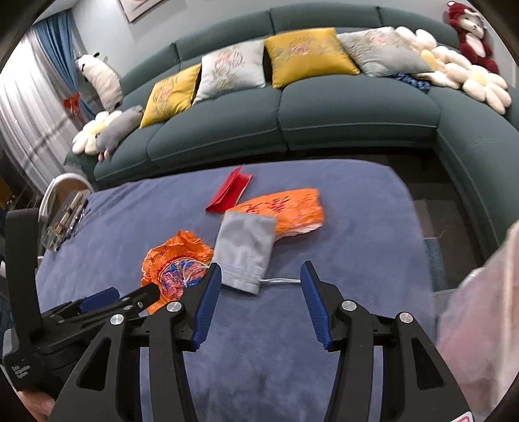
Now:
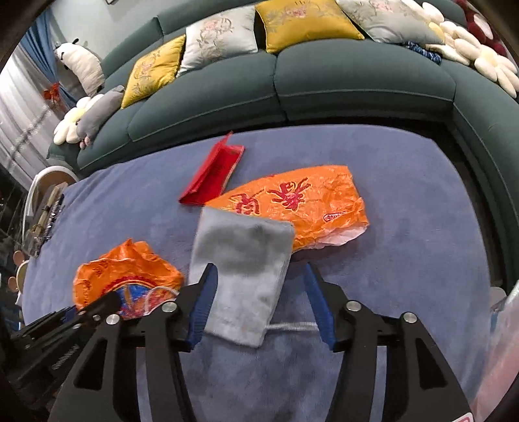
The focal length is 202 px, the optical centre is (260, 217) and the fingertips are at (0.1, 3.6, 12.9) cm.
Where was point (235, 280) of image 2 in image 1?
[243, 251]
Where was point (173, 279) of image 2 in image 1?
[206, 255]
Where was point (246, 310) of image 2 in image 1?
[248, 270]
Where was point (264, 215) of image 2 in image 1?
[261, 216]
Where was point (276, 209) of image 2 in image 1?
[268, 212]
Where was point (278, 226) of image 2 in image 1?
[268, 219]
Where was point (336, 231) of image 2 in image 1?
[303, 225]
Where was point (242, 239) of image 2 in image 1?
[248, 227]
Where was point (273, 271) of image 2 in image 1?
[265, 247]
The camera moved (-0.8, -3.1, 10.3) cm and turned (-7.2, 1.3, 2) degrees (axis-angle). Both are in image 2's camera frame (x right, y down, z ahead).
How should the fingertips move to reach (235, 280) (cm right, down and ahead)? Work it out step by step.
In image 1: (243, 251)
Lens distortion: small
Without the rotation = (243, 251) rotated by (7.2, -1.3, -2) degrees = (239, 226)
Parallax in y = 226 - 280 = -54 px
Pixels from centre = 226 - 217 = 9 px
Depth = (focal length · move down - pixels from centre · move ahead) / parallax = (202 · (-3.1) - 9 · 10.3) / (-54) = (-626.2 - 92.7) / (-54) = -718.9 / (-54) = 13.3 cm
Right of the camera ≈ -1.7 cm
Down from the camera ≈ 4.3 cm
From the fingertips = (right, down, depth) - fingertips = (-1.7, 4.3, 13.3) - (0.1, 3.6, 12.9) = (-1.8, 0.7, 0.4) cm
Would the fingertips close on that exact spot? yes
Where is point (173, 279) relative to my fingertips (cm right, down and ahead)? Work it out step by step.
In image 1: (206, 255)
Lens distortion: noticeable, but triangulation still works here
Without the rotation = (206, 255) rotated by (7.2, -1.3, -2) degrees = (203, 231)
Parallax in y = 231 - 279 = -48 px
Pixels from centre = 231 - 217 = 14 px
Depth = (focal length · move down - pixels from centre · move ahead) / parallax = (202 · (-3.1) - 14 · 10.3) / (-48) = (-626.2 - 144.2) / (-48) = -770.4 / (-48) = 16.1 cm
Right of the camera ≈ -7.8 cm
Down from the camera ≈ 5.4 cm
From the fingertips = (right, down, depth) - fingertips = (-7.8, 5.4, 16.1) - (0.1, 3.6, 12.9) = (-7.9, 1.8, 3.2) cm
Would the fingertips close on that exact spot? no
